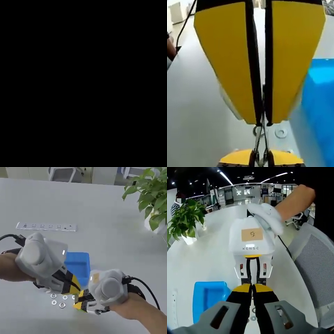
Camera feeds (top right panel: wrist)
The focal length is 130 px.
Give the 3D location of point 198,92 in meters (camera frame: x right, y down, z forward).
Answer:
(-0.092, 0.015, 0.219)

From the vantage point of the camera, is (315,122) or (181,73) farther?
(181,73)

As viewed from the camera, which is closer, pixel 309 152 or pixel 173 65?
pixel 309 152

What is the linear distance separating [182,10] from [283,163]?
443.5cm

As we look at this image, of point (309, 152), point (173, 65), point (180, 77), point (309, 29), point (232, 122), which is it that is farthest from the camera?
point (173, 65)

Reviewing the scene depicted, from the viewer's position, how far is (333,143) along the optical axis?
107 millimetres

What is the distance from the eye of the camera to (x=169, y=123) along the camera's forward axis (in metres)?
0.173

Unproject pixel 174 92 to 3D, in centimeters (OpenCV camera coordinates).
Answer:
(-14.4, 1.5, 22.2)

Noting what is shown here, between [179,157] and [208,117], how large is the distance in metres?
0.072

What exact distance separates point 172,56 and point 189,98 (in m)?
0.777

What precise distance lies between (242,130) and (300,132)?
0.076 meters

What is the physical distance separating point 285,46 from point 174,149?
184 mm

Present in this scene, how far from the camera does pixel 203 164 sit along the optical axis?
13.1cm

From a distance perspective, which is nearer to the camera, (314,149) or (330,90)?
(314,149)

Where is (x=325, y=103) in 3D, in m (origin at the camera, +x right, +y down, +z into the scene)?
(0.080, 0.020, 0.124)

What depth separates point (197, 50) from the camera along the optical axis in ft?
1.097

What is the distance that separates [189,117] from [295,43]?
188mm

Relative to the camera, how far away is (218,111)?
0.617 feet

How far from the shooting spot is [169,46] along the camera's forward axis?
0.785 meters

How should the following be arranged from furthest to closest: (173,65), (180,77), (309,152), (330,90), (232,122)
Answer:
(173,65) → (180,77) → (330,90) → (232,122) → (309,152)

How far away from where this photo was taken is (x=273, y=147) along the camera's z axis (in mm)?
146

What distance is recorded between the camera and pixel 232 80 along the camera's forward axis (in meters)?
0.046

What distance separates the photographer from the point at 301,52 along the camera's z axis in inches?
1.66
